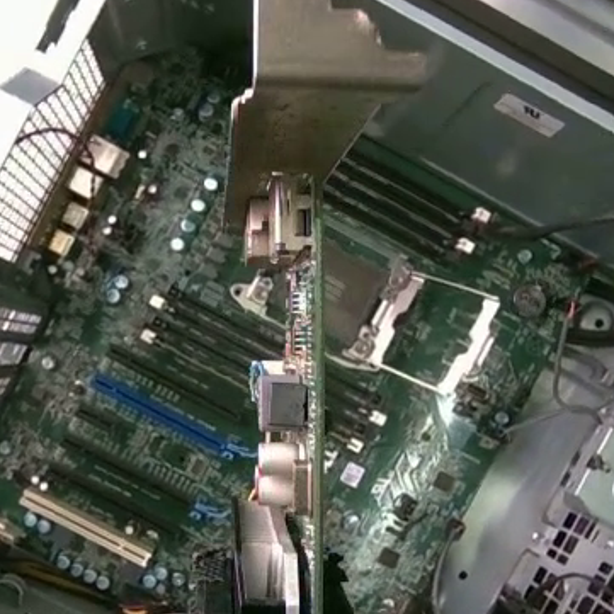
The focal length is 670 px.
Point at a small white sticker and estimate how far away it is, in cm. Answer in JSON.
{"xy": [509, 104], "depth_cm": 30.0}
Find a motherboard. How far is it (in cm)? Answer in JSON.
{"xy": [116, 468], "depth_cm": 40.4}
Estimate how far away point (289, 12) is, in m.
0.094
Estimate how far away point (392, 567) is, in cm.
41.6
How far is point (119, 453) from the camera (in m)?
0.411
